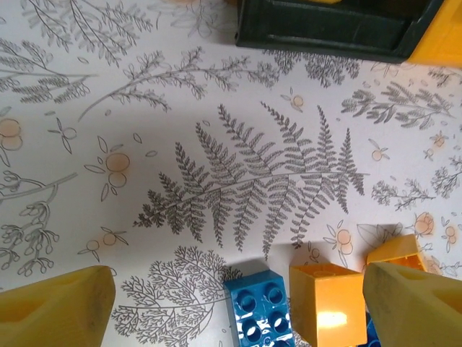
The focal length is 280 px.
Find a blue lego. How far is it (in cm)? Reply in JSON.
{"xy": [257, 301], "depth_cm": 15.5}
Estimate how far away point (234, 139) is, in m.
0.182
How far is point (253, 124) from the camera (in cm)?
18.7
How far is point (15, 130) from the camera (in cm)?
15.0
